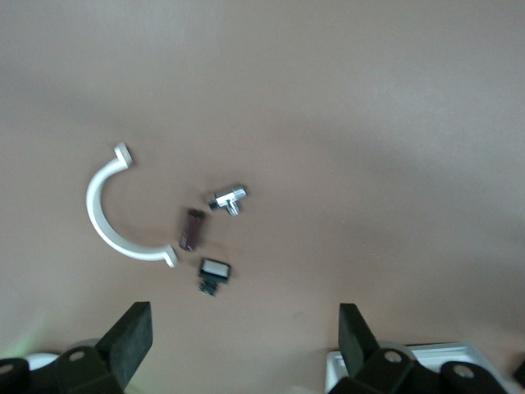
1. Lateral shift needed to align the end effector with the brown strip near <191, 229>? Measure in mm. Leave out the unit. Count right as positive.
-104
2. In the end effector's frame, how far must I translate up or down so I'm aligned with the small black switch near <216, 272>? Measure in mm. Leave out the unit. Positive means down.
85
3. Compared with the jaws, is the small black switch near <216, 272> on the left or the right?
left
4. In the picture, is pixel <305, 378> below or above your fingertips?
below
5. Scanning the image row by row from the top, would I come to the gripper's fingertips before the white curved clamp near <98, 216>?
no
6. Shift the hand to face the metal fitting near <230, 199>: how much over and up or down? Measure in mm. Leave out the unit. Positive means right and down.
[-42, -37]
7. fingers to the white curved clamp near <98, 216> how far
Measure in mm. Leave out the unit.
406
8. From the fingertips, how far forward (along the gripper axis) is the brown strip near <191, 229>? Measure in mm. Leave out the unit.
329
